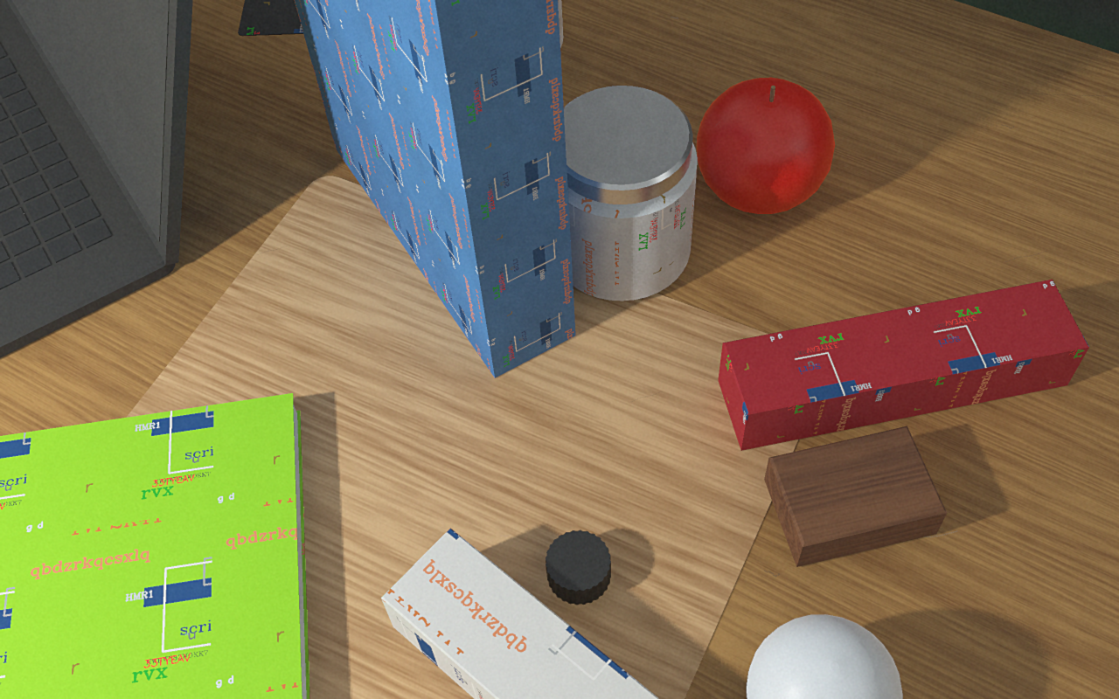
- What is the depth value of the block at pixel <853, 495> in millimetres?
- It's roughly 592 mm from the lens.
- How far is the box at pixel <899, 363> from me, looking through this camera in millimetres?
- It's roughly 618 mm from the lens.
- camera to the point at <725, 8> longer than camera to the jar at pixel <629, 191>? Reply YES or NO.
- YES
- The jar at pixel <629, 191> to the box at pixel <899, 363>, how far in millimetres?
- It comes to 163 mm.
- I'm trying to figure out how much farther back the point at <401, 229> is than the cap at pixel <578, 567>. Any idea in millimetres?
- Approximately 118 mm.
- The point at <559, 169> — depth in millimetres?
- It's 565 mm away.
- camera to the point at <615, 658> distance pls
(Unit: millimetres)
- About 578 mm from the camera.
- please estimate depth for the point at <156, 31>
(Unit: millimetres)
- The point at <156, 31> sits about 623 mm away.
